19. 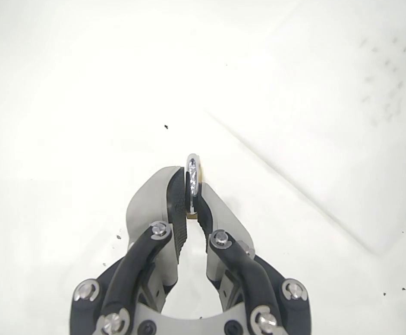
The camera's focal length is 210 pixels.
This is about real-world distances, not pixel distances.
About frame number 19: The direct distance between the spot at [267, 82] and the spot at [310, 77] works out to 4.2 cm.
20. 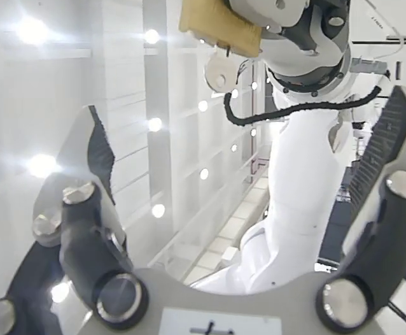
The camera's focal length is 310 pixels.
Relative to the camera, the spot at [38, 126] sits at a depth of 420.0 cm.
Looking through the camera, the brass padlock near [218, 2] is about 11.7 cm away.
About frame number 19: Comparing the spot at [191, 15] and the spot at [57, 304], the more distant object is the spot at [191, 15].
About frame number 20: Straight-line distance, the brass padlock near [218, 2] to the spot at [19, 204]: 500.5 cm.
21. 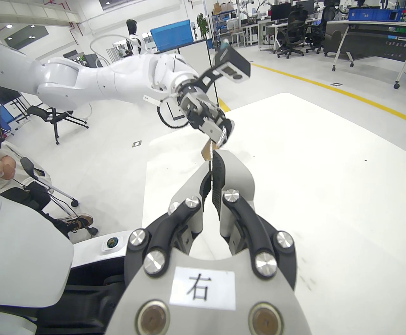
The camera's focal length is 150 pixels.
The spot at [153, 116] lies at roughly 312.8 cm from the camera.
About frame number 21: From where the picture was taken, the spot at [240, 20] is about 507.5 cm away.
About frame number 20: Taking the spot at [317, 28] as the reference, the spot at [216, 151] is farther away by 682.0 cm.
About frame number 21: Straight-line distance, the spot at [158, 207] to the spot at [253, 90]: 292.8 cm.
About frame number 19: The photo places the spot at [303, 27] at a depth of 20.5 cm.
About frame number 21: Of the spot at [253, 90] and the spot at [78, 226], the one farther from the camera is the spot at [253, 90].
